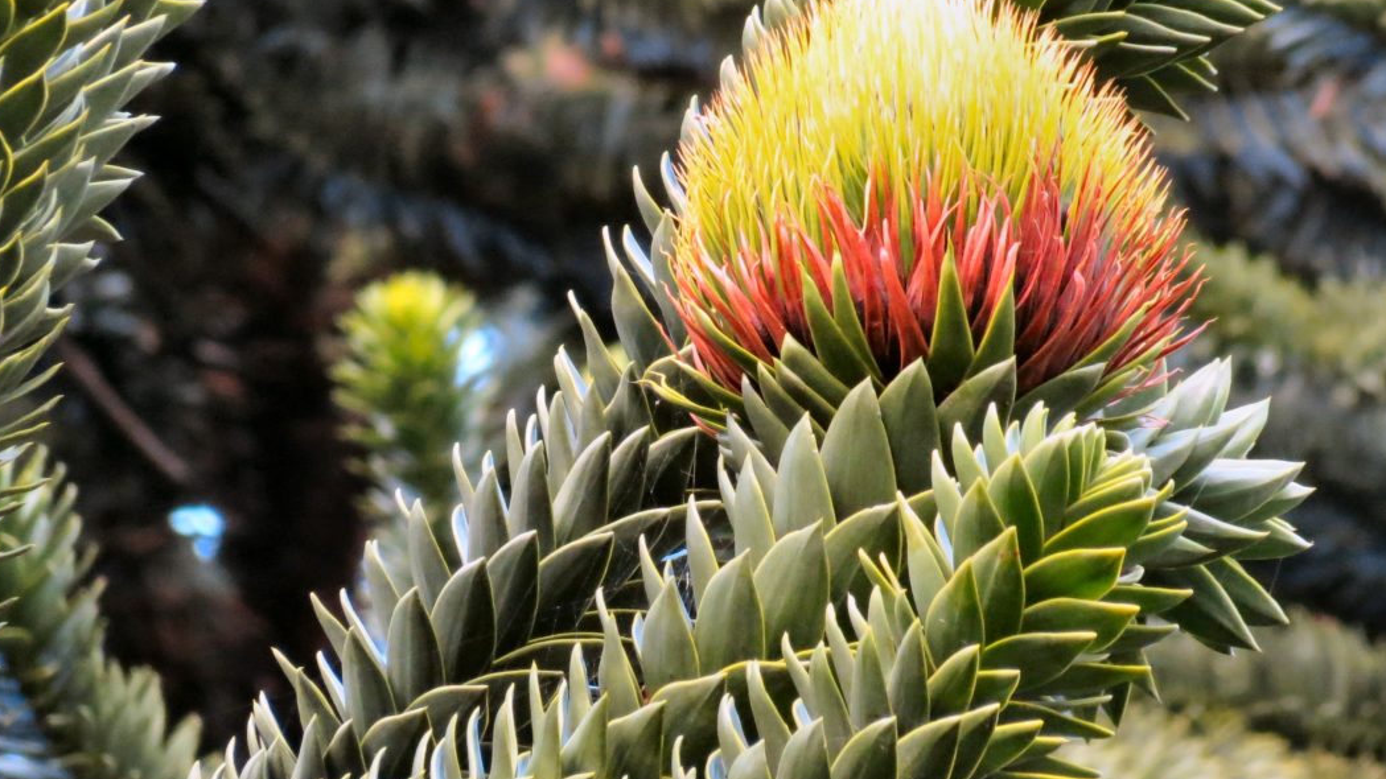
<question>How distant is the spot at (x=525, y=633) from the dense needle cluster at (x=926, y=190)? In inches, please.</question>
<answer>6.2</answer>
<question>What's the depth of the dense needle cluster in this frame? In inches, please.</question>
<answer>26.1</answer>
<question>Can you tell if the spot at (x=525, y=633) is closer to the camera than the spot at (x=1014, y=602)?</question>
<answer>No</answer>
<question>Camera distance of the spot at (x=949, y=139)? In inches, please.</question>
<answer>26.2</answer>
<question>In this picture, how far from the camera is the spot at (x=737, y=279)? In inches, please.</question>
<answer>26.6</answer>
